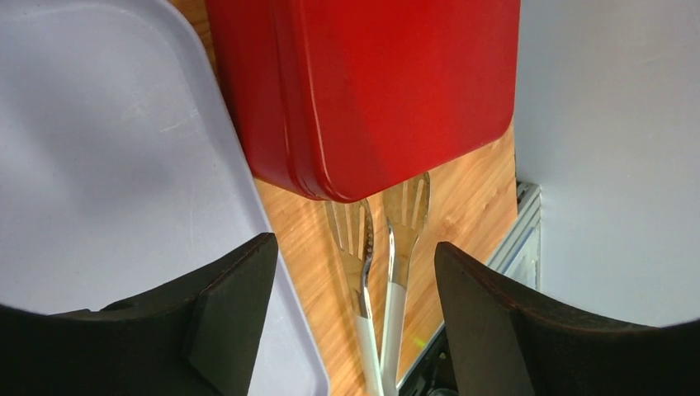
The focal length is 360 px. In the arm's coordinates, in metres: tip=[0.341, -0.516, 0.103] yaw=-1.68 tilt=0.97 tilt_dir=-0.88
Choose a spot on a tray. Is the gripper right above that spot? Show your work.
Tray: at (130, 200)
Going straight down, the gripper lands at: (263, 211)
Error right in the picture ≈ -0.062 m
Error up in the picture ≈ 0.014 m
Picture right, in the arm's axes = (cos(yaw), sin(yaw)) = (cos(-1.68), sin(-1.68)) = (-0.109, -0.994)
Picture up, in the arm's axes = (-sin(yaw), cos(yaw)) = (0.994, -0.109)
Move = error right × picture right + error up × picture up = -0.062 × (-0.109, -0.994) + 0.014 × (0.994, -0.109) = (0.021, 0.060) m
New position = tip + move = (0.341, -0.516) + (0.021, 0.060) = (0.362, -0.456) m
Distance to move = √(0.021² + 0.060²) = 0.064 m
Lined up (within 0.02 m)? 0.064 ≥ 0.02, so no
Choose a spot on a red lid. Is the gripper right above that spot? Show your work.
Red lid: at (368, 84)
Going straight down, the gripper lands at: (263, 211)
Error right in the picture ≈ 0.021 m
Error up in the picture ≈ 0.067 m
Picture right, in the arm's axes = (cos(yaw), sin(yaw)) = (cos(-1.68), sin(-1.68)) = (-0.109, -0.994)
Picture up, in the arm's axes = (-sin(yaw), cos(yaw)) = (0.994, -0.109)
Move = error right × picture right + error up × picture up = 0.021 × (-0.109, -0.994) + 0.067 × (0.994, -0.109) = (0.064, -0.028) m
New position = tip + move = (0.341, -0.516) + (0.064, -0.028) = (0.405, -0.544) m
Distance to move = √(0.064² + (-0.028)²) = 0.070 m
Lined up (within 0.02 m)? 0.070 ≥ 0.02, so no
